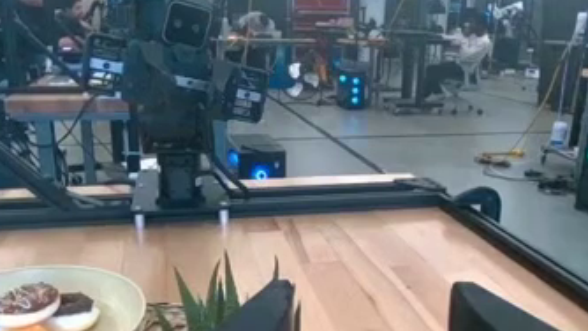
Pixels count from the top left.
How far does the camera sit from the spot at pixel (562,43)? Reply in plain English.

The spot at pixel (562,43) sits 170.2 inches from the camera.

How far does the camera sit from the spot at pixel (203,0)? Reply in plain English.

The spot at pixel (203,0) sits 23.9 inches from the camera.

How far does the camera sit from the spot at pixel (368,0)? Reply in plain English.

The spot at pixel (368,0) sits 204.2 inches from the camera.

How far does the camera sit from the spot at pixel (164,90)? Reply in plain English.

The spot at pixel (164,90) sits 22.3 inches from the camera.

